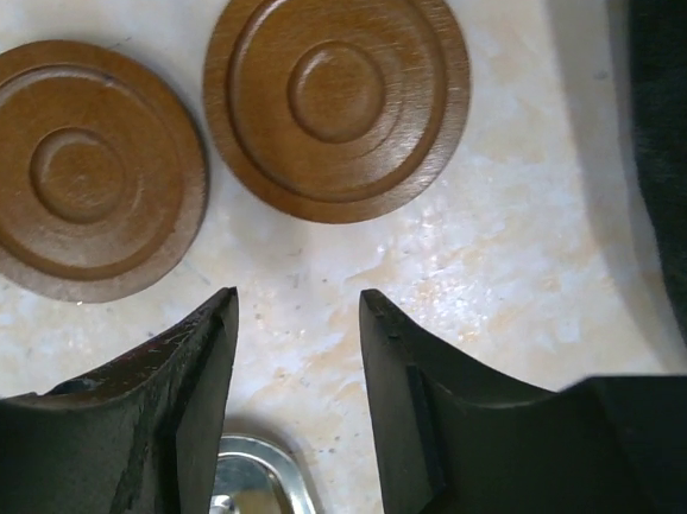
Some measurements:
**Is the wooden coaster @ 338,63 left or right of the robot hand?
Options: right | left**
right

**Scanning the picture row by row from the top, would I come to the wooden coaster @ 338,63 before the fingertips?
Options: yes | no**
yes

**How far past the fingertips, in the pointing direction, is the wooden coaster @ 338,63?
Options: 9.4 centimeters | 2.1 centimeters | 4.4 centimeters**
9.4 centimeters

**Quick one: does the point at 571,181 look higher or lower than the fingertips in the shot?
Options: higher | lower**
higher

